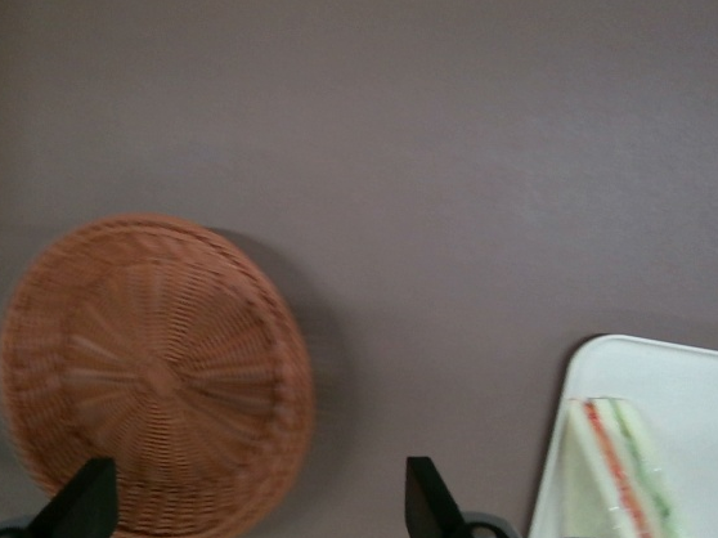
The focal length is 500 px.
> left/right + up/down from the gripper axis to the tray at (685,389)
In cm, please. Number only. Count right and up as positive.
29.9, -5.8
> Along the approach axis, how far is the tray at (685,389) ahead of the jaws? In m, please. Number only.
0.210
